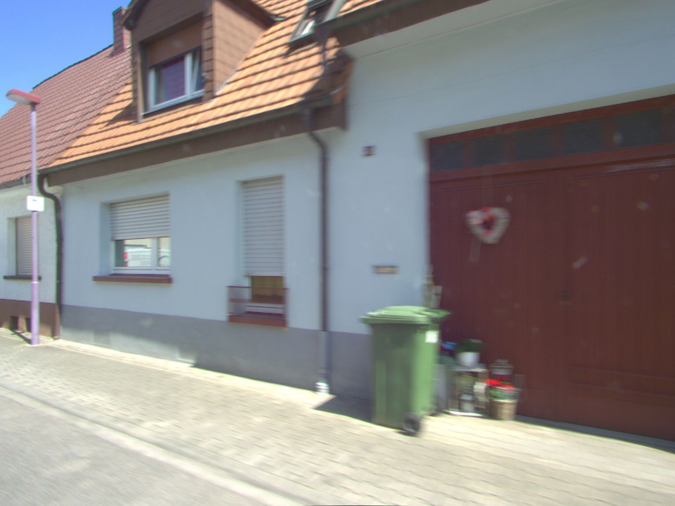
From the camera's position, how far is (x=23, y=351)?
24.1 ft

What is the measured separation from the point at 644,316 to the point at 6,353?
29.8ft

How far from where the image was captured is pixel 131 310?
7.22 metres

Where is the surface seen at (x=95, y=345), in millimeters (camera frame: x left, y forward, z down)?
(4376, 7682, 1626)

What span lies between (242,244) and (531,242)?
148 inches

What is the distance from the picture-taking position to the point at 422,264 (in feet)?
14.6

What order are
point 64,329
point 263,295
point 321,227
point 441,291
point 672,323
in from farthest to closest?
point 64,329 → point 263,295 → point 321,227 → point 441,291 → point 672,323

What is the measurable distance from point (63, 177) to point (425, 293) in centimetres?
729

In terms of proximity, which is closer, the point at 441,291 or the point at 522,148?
the point at 522,148

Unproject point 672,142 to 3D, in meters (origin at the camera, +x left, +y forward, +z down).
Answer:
(-2.80, 3.36, -0.88)

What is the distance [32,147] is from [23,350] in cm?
551

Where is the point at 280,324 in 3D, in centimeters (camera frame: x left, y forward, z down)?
(71, 524, 86)

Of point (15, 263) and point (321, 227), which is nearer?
point (321, 227)

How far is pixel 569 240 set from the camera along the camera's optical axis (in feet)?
12.4

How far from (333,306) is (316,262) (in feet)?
1.82

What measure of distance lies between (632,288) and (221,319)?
4.90m

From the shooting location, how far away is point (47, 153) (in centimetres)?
937

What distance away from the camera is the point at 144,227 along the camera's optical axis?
24.3ft

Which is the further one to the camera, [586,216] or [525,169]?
[525,169]

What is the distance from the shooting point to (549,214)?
389 cm

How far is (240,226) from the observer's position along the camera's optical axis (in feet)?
19.4

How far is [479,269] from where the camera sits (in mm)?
4245

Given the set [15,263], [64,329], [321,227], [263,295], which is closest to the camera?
[321,227]
